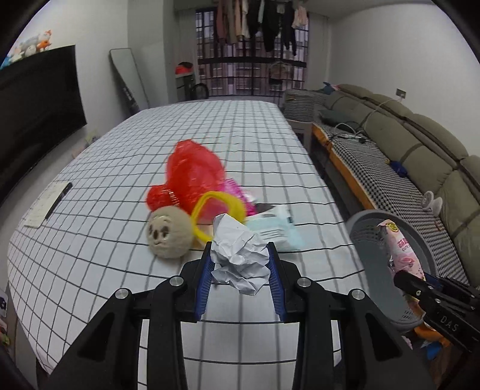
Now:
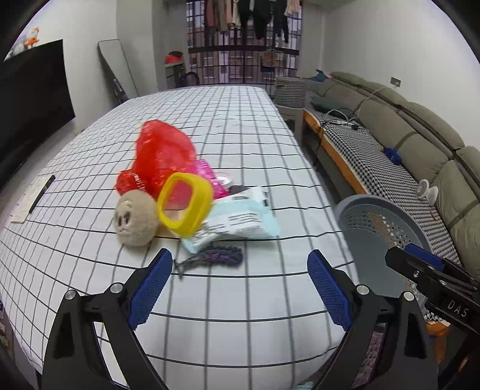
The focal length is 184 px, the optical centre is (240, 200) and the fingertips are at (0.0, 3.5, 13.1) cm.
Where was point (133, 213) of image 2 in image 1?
[172, 228]
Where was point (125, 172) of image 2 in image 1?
[157, 187]
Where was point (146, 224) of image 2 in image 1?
[185, 238]
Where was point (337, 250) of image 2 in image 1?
[349, 260]
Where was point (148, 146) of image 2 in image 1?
[182, 165]
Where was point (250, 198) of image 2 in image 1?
[276, 215]
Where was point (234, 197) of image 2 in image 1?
[263, 214]
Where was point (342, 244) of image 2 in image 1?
[354, 255]
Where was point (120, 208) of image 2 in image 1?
[155, 222]
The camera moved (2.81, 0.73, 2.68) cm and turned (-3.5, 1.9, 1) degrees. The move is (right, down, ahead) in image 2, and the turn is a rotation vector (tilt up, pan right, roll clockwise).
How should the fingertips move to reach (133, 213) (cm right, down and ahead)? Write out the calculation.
Match in image 1: (172, 228)
Lens distortion: too large to triangulate
Depth by eye ≈ 16.7 cm
Right of the camera ≈ -11.0 cm
Down from the camera ≈ 1.3 cm
From the fingertips = (right, down, depth) − fingertips = (-11.0, 1.3, 16.7) − (0.0, 3.5, 13.1) = (-11.0, -2.2, 3.6) cm
Between the fingers? no
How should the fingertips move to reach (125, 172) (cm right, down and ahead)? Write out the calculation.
Match in image 1: (157, 187)
Lens distortion: too large to triangulate
Depth by eye ≈ 20.5 cm
Right of the camera ≈ -15.0 cm
Down from the camera ≈ -3.7 cm
From the fingertips = (right, down, depth) − fingertips = (-15.0, -3.7, 20.5) − (0.0, 3.5, 13.1) = (-15.0, -7.2, 7.4) cm
Between the fingers? no
